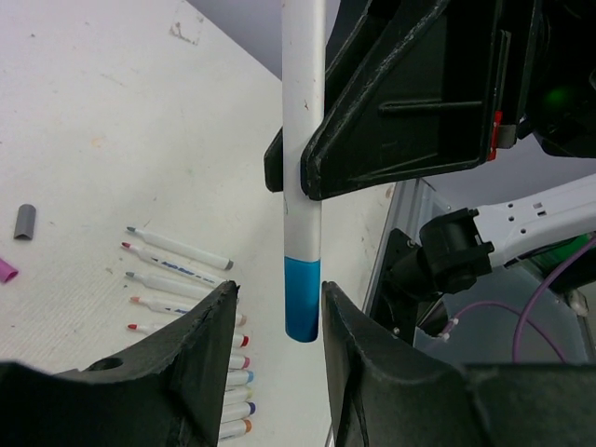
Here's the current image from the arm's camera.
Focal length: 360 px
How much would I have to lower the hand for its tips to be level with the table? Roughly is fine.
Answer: 226 millimeters.
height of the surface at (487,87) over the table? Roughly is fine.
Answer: 314 millimeters.
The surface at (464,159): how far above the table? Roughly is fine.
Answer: 294 millimeters.
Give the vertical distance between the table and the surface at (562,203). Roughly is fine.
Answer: 234 millimeters.
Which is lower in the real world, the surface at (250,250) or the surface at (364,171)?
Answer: The surface at (250,250).
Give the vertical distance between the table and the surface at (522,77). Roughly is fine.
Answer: 322 millimeters.
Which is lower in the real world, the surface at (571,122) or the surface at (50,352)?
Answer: The surface at (50,352).
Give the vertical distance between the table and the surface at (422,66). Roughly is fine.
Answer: 307 millimeters.
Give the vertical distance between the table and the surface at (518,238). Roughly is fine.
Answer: 187 millimeters.
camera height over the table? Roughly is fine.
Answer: 345 millimeters.
